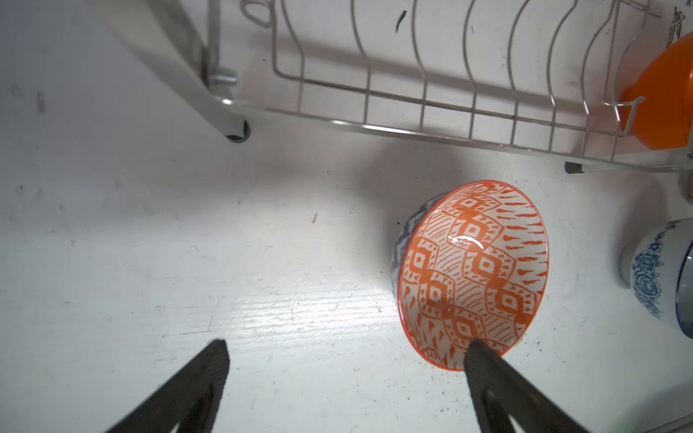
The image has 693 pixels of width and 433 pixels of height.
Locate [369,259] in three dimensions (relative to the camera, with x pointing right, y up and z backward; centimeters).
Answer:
(1.9, -3.5, -19.2)

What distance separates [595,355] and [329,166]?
0.384m

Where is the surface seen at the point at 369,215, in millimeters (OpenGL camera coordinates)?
(18, -3, -187)

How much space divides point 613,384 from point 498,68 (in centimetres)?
39.8

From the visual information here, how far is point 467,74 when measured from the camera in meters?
0.194

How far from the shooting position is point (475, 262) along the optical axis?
19.9 cm

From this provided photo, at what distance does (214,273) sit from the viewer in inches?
6.34

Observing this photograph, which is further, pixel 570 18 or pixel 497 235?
pixel 570 18

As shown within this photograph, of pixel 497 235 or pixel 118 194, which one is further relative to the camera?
pixel 497 235

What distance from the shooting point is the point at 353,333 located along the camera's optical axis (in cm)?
19.6

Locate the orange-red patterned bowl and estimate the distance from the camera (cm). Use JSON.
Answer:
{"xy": [472, 273], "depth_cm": 19.9}

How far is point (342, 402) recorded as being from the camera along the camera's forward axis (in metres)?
0.201

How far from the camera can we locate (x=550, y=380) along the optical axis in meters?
0.273

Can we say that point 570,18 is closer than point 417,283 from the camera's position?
No

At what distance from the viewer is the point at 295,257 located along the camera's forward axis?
17.5 cm

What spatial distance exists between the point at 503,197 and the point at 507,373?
0.117m

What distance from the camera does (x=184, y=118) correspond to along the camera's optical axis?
14.6 centimetres

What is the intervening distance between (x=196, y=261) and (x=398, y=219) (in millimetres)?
146
